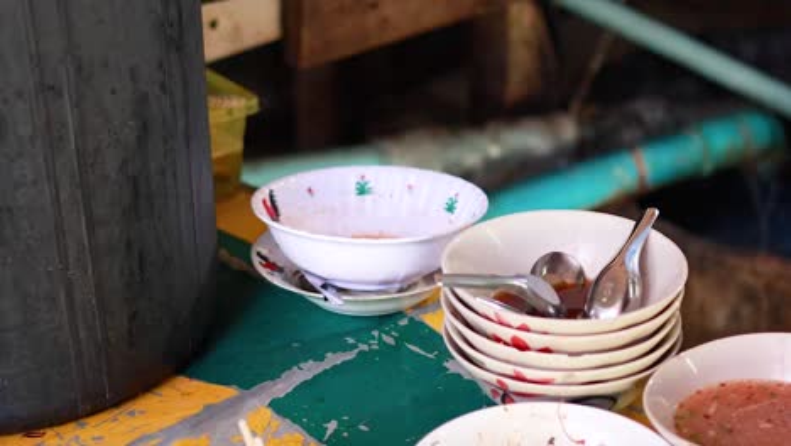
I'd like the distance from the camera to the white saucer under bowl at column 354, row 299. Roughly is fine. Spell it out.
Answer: One hundred five centimetres.
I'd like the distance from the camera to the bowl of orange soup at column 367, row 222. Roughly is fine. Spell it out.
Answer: One hundred thirteen centimetres.
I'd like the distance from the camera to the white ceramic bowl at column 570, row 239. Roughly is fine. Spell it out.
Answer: One hundred two centimetres.
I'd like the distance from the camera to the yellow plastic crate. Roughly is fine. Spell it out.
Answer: One hundred twenty-three centimetres.
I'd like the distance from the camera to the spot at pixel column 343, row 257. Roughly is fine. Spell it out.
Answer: One hundred three centimetres.
